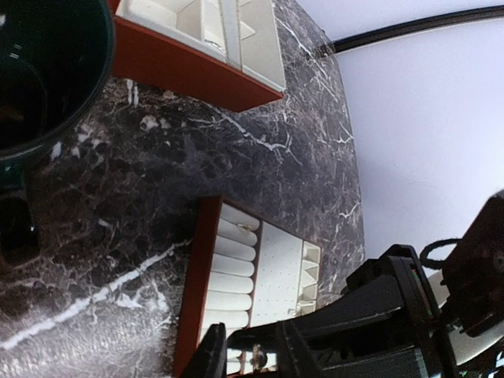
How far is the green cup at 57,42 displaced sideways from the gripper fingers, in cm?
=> 9.5 centimeters left
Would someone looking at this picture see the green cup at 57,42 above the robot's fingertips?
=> yes
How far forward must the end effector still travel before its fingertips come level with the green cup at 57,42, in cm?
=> 5.5 centimeters
